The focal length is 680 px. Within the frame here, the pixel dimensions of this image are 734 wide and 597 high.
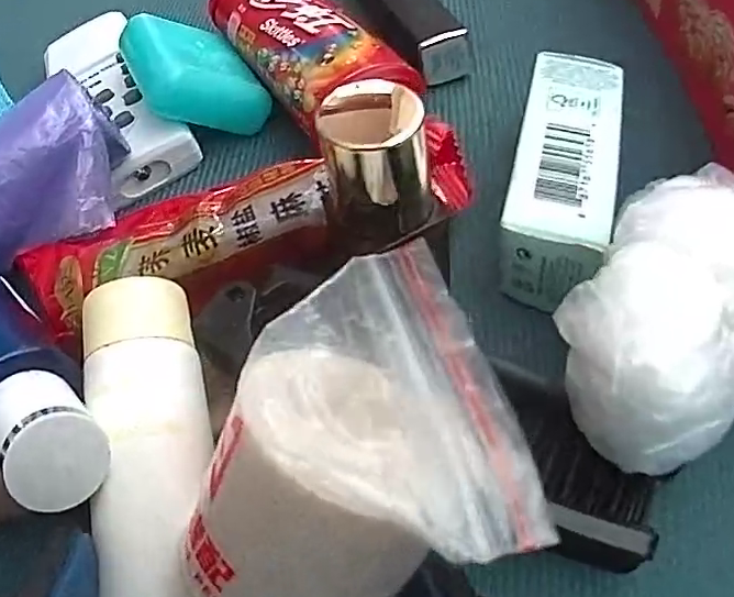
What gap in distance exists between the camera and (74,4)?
0.983ft

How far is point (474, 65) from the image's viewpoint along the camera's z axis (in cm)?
21.3

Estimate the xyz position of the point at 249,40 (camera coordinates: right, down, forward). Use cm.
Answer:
(-3.4, -8.3, 20.3)

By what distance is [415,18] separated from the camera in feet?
0.67

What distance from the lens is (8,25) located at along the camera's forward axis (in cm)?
30.3

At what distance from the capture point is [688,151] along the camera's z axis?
0.18m

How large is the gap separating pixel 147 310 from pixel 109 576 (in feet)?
0.18

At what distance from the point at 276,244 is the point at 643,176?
0.10m

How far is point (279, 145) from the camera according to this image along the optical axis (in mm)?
202

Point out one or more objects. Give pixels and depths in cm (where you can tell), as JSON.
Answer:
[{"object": "white tube", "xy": [154, 498], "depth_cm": 11.2}, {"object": "clear zip bag", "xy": [323, 465]}]

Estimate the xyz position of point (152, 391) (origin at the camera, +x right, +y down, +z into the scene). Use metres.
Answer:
(-0.041, 0.018, 0.123)

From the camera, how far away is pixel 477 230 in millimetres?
174

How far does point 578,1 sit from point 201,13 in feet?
0.50

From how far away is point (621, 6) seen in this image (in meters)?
0.23
